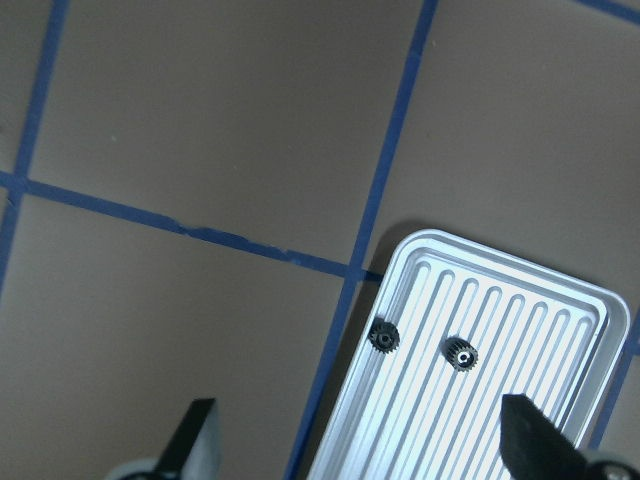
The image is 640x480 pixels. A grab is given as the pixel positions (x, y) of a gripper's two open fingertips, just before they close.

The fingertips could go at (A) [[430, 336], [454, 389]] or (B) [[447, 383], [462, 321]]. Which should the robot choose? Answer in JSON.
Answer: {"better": "B", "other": "slips"}

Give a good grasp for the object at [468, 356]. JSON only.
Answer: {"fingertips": [[440, 373], [479, 333]]}

